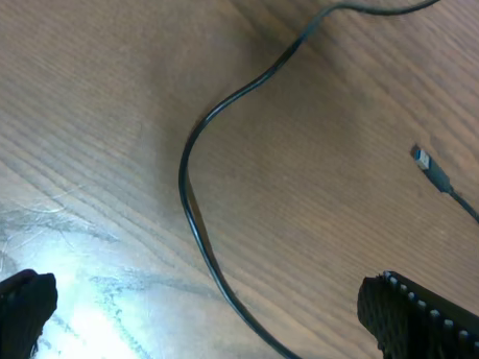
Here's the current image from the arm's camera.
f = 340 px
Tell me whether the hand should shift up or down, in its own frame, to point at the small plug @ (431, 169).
You'd move down.

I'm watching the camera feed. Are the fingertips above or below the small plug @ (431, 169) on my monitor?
In the picture, the fingertips are below the small plug @ (431, 169).

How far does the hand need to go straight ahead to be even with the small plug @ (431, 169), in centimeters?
Close to 18 cm.

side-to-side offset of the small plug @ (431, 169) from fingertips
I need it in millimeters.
Probably 183 mm right.

